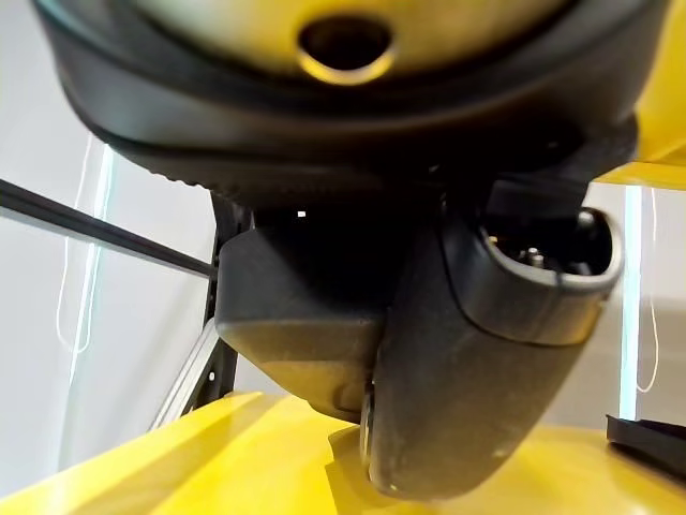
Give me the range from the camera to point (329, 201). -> 2.8 in
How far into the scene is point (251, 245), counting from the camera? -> 3.1 in
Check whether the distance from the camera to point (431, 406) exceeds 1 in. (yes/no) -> yes
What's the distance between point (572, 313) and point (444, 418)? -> 1.2 in
